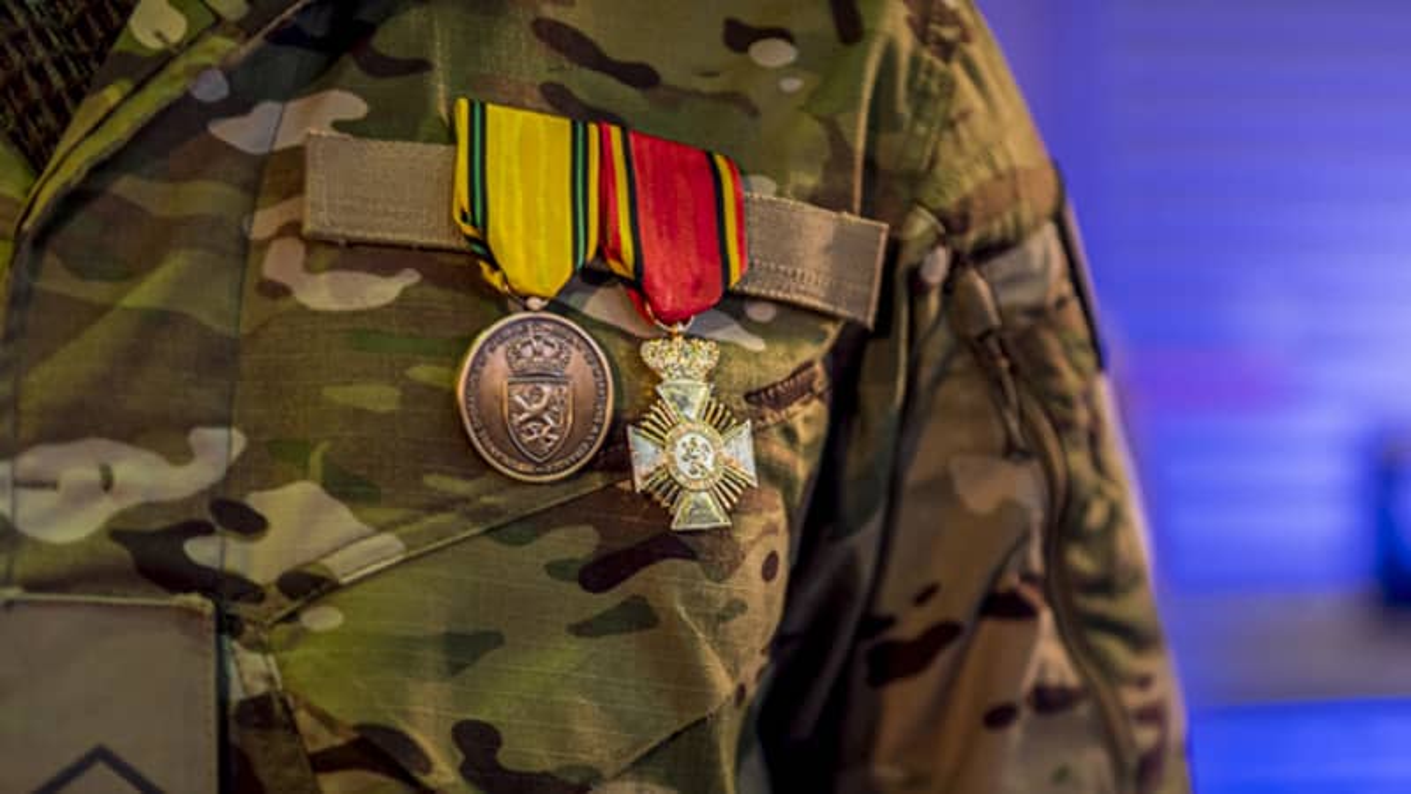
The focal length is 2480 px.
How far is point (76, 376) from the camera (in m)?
0.56
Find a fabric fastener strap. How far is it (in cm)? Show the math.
Position in the image: (425, 223)
Endpoints: (309, 180), (880, 270)
Apparent span = √((880 - 309)² + (270 - 180)²) = 578 px
Physical span ≈ 13.7 cm
Depth = focal length × physical span / apparent span = 2480 × 13.7 / 578 = 58.8 cm
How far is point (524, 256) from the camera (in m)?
0.58
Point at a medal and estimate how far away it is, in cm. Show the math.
Position in the image: (674, 288)
Endpoints: (660, 140), (702, 528)
Apparent span = √((702 - 660)² + (528 - 140)²) = 390 px
Physical span ≈ 9.4 cm
Depth = focal length × physical span / apparent span = 2480 × 9.4 / 390 = 59.8 cm
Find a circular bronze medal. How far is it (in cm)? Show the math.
Position in the image: (535, 396)
Endpoints: (522, 313), (547, 480)
Apparent span = √((547 - 522)² + (480 - 313)²) = 169 px
Physical span ≈ 4.0 cm
Depth = focal length × physical span / apparent span = 2480 × 4.0 / 169 = 58.7 cm
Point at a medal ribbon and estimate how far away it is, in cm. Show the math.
Position in the image: (526, 194)
Endpoints: (503, 106), (551, 297)
Apparent span = √((551 - 503)² + (297 - 106)²) = 197 px
Physical span ≈ 4.7 cm
Depth = focal length × physical span / apparent span = 2480 × 4.7 / 197 = 59.2 cm
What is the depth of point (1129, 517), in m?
0.66
